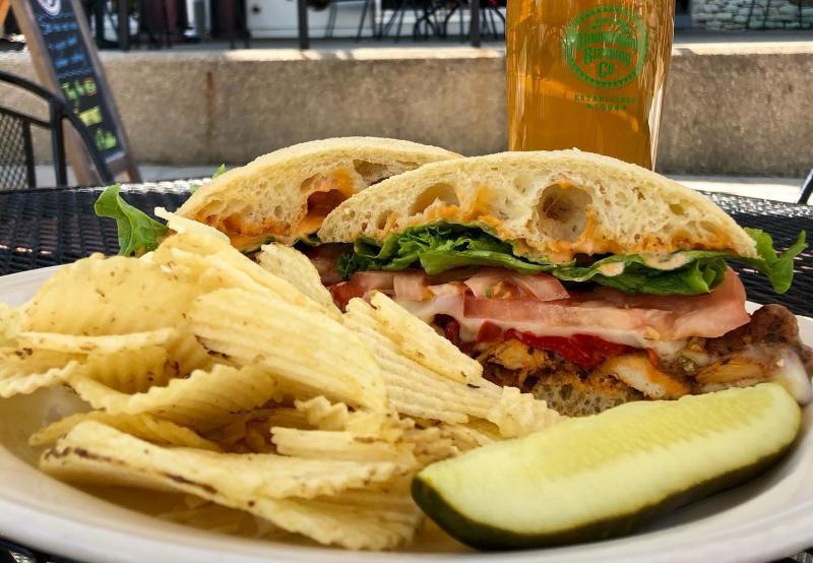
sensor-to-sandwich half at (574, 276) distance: 401 mm
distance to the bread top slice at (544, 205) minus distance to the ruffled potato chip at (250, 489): 120 mm
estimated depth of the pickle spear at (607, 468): 296 mm
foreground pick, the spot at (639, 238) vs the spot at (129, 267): the spot at (129, 267)
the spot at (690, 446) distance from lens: 308 mm
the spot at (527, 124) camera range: 516 mm
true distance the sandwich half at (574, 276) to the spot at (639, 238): 22 mm
